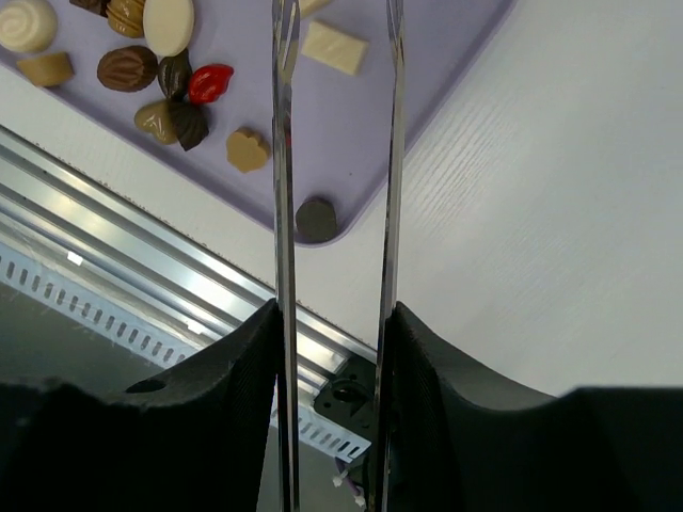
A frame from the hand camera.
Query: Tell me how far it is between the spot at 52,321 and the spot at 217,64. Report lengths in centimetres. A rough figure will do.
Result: about 27 cm
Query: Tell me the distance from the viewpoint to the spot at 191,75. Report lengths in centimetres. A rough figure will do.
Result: about 26 cm
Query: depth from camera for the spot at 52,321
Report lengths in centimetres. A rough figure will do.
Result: about 36 cm
